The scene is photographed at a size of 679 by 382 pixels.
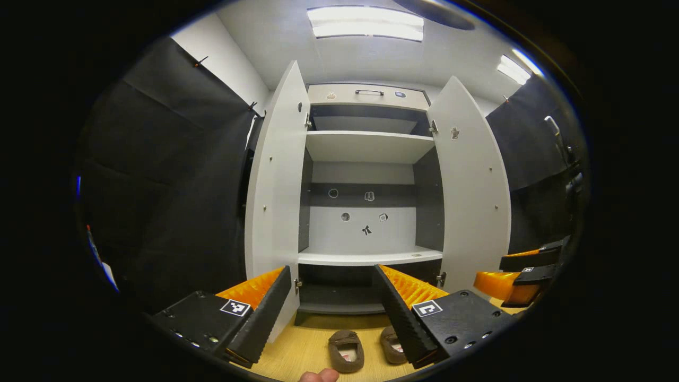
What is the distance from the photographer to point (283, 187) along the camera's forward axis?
1.161 ft

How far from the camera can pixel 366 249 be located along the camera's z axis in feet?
2.334

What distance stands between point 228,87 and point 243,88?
3.284 ft

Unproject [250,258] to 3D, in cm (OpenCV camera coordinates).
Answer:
(-12.8, 10.7, 20.7)

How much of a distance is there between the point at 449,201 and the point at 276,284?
536mm

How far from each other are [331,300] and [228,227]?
2.278 ft

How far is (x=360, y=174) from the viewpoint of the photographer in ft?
2.482

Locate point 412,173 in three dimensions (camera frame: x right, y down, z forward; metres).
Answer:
(0.358, -0.110, 0.756)

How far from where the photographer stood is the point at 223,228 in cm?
75.0

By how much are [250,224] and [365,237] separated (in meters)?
0.585

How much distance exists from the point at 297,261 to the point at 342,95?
0.683 metres

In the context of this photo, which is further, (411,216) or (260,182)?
(411,216)

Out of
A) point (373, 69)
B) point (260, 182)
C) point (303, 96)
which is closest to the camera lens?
point (260, 182)

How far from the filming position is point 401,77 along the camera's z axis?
170.1 cm

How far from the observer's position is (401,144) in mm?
575

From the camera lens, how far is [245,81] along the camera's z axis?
4.403 feet

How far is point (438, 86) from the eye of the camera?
1718 millimetres

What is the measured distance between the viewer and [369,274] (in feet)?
2.238

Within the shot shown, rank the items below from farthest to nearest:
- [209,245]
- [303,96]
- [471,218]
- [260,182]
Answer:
[209,245], [303,96], [471,218], [260,182]

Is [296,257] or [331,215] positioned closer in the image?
[296,257]

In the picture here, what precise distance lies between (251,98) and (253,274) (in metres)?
2.179

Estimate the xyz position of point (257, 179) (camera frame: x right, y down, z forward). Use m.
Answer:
(-0.120, -0.023, 0.233)
